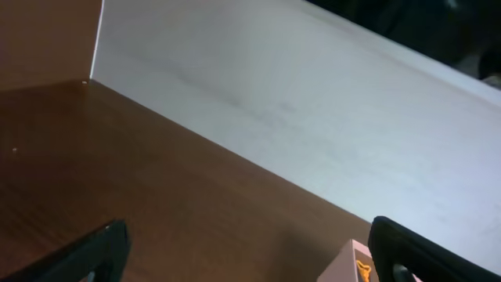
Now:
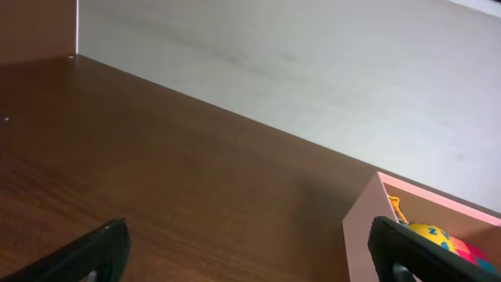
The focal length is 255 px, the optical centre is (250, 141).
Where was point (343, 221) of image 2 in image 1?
[317, 280]
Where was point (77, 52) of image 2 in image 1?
[91, 77]
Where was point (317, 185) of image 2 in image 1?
[299, 237]
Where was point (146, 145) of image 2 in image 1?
[140, 184]
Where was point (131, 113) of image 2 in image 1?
[131, 147]
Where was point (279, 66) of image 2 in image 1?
[277, 114]
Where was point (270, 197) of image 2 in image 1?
[250, 248]
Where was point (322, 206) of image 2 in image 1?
[300, 262]
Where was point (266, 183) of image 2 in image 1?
[249, 233]
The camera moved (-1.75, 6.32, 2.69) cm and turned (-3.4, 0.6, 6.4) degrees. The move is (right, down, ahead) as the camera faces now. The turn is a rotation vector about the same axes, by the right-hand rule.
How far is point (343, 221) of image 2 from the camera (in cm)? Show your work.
Same point in image 1: (317, 280)
Lens distortion: small
With the camera's turn undone = (317, 280) rotated by (3.4, -0.6, -6.4) degrees = (326, 253)
Disparity in y = 253 - 221 = 32 px
Pixels from centre = 253 - 141 = 112 px
Depth = (focal length * move down - pixels from centre * move ahead) / disparity = (255 * 6.32 - 112 * 2.69) / 32 = (1611.6 - 301.28) / 32 = 1310.32 / 32 = 40.9 cm
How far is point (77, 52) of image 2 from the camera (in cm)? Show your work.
Same point in image 1: (91, 77)
Lens distortion: small
With the camera's turn undone = (91, 77) rotated by (3.4, -0.6, -6.4) degrees = (78, 79)
Disparity in y = 79 - 52 = 27 px
Pixels from centre = 79 - 141 = -62 px
Depth = (focal length * move down - pixels from centre * move ahead) / disparity = (255 * 6.32 - (-62) * 2.69) / 27 = (1611.6 - (-166.78)) / 27 = 1778.38 / 27 = 65.9 cm
